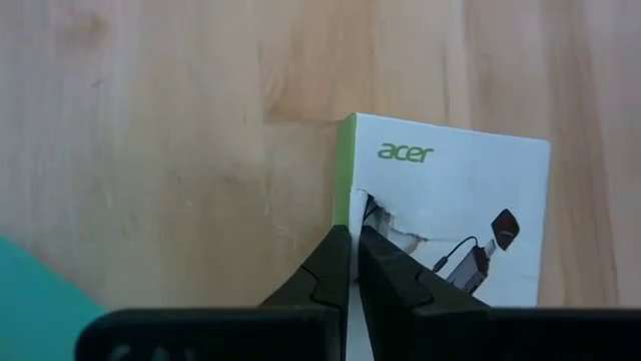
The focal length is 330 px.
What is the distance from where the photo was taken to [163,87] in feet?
0.36

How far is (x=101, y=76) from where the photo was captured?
0.340 ft

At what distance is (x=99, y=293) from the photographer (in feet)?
0.33

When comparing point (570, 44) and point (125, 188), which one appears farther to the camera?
point (570, 44)

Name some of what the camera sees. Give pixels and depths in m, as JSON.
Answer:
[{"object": "white box", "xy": [452, 226], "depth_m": 0.106}]

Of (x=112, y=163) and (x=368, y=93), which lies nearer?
(x=112, y=163)

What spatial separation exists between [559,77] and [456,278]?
0.380 feet

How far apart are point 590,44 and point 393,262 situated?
0.545 ft

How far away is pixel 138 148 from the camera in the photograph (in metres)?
0.11

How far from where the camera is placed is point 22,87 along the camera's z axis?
0.322 ft

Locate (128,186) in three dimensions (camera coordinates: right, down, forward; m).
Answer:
(-0.063, 0.001, 0.105)

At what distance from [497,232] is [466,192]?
0.062 feet

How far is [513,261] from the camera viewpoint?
0.11m

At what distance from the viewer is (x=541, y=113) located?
149 millimetres

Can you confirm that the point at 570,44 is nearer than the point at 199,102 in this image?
No

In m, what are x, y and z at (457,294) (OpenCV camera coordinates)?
(0.026, 0.021, 0.062)

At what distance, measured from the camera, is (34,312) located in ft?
0.31

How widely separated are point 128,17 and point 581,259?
0.21 metres
